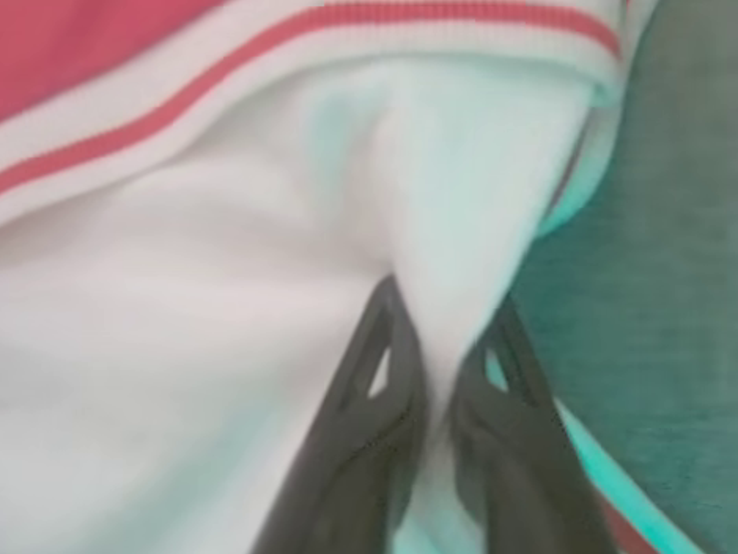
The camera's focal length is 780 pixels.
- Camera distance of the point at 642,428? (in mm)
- 122 mm
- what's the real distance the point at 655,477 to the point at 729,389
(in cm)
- 2 cm
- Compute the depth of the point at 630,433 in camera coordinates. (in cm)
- 12 cm
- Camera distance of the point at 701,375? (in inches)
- 5 in
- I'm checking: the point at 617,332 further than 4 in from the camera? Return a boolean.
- true
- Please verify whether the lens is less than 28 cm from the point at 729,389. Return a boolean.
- true
